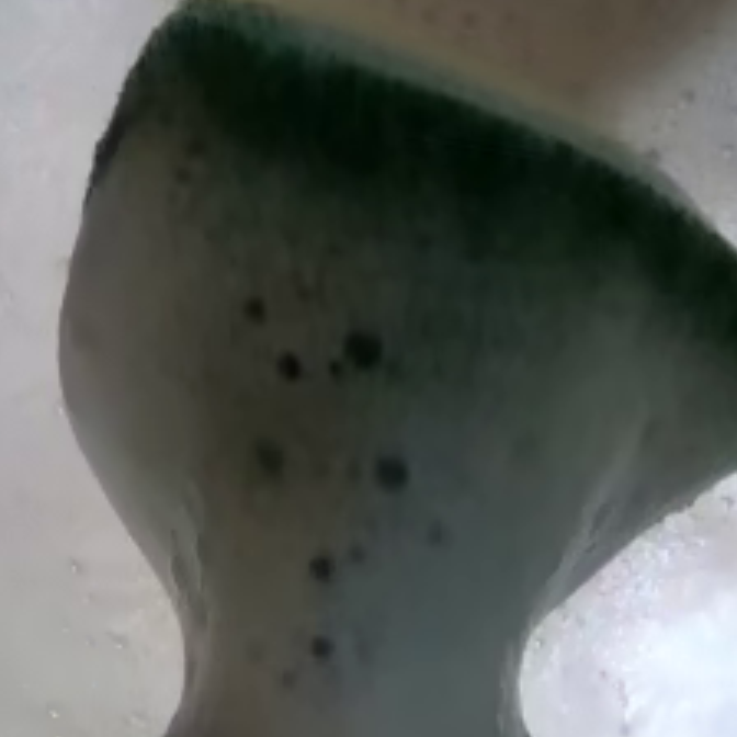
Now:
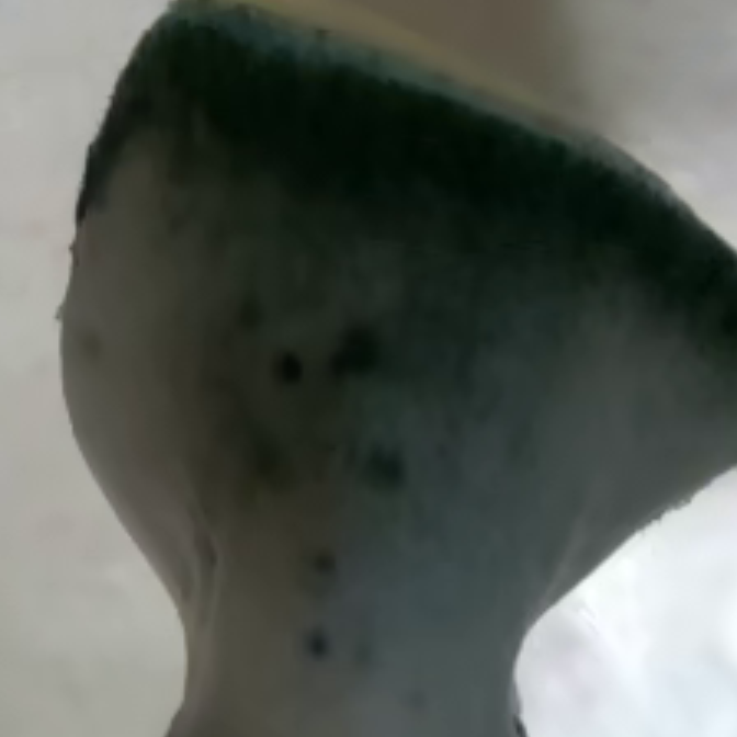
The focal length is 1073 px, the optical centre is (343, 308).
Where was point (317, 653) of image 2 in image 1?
on the gripper
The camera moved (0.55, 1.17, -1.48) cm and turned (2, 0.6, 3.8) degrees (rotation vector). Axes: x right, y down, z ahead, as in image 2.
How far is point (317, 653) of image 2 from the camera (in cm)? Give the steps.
Same point in image 1: it moves with the camera, so can't triangulate
Estimated depth ~ 7.0 cm
